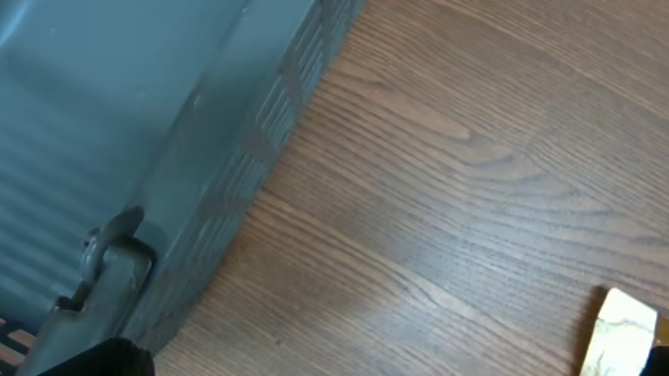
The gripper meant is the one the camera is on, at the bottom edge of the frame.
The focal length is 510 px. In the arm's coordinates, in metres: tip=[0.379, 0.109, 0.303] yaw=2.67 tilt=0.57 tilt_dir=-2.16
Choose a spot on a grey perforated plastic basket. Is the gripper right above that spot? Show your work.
Grey perforated plastic basket: at (114, 30)
Spot straight below the gripper: (358, 272)
Offset right in the image ≈ -0.192 m
Offset up in the image ≈ 0.183 m
Image right, in the arm's axes = (cos(yaw), sin(yaw)) = (cos(2.67), sin(2.67)) = (-0.891, 0.454)
Image up, in the arm's axes = (-sin(yaw), cos(yaw)) = (-0.454, -0.891)
Move = offset right * image right + offset up * image up = -0.192 * (-0.891, 0.454) + 0.183 * (-0.454, -0.891) = (0.088, -0.250) m
New position = tip + move = (0.379, 0.109) + (0.088, -0.250) = (0.467, -0.141) m
Length of the move = sqrt(0.088^2 + (-0.250)^2) = 0.265 m
Lined up (within 0.02 m)? 0.265 >= 0.02, so no
